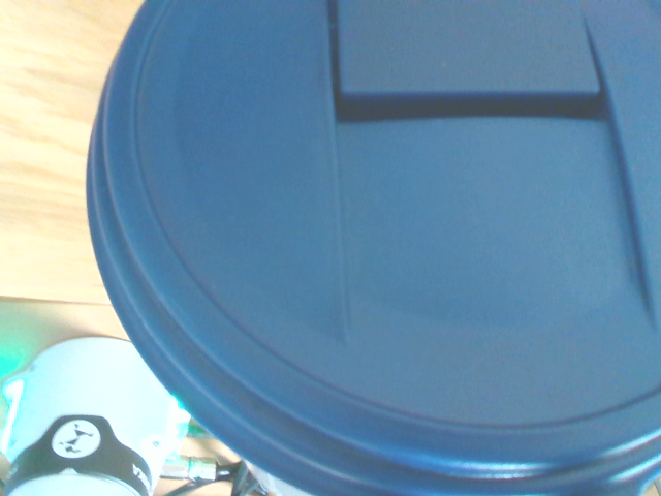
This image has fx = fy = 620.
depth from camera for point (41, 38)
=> 30.8 centimeters
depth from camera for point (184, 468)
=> 62.1 centimeters
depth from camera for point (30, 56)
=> 31.3 centimeters
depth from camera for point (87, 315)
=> 52.5 centimeters
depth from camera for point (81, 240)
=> 37.7 centimeters
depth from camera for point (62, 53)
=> 31.3 centimeters
